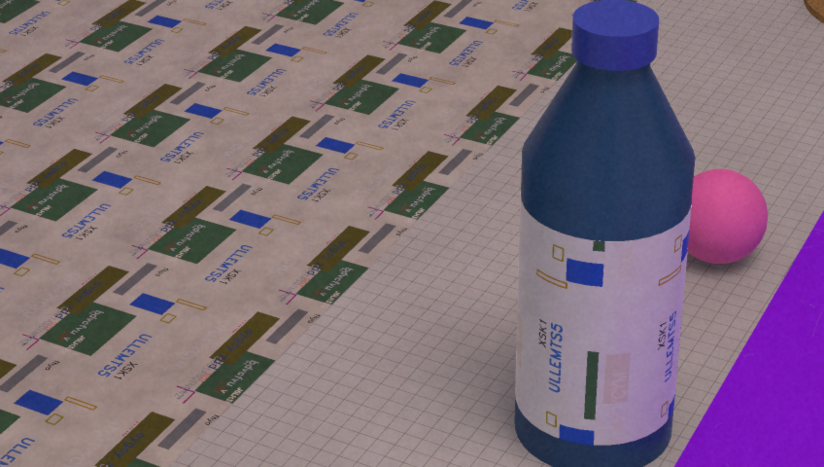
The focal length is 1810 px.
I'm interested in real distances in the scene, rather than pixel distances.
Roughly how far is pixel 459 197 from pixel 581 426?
0.213 metres

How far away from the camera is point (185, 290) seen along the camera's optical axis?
8.014 feet

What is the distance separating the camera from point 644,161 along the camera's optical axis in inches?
25.01

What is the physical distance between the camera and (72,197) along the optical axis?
265.0 centimetres

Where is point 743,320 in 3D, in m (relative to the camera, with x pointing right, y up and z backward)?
(0.144, -0.038, -0.788)

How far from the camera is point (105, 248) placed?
99.73 inches

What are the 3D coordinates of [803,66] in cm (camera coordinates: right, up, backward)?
(21.4, 9.1, -99.3)

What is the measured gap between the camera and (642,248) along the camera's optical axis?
648 mm

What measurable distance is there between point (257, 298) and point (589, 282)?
5.882ft

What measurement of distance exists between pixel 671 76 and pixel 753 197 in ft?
0.632

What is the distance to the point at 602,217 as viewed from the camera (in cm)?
63.9

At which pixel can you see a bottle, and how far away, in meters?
(602,252), 0.647 meters

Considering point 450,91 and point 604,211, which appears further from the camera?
point 450,91

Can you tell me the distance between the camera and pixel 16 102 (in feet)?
9.524

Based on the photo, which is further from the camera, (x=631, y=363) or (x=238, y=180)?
(x=238, y=180)

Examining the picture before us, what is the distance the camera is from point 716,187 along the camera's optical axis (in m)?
0.804

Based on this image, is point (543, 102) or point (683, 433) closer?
point (683, 433)

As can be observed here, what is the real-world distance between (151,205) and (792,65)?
1.738 meters
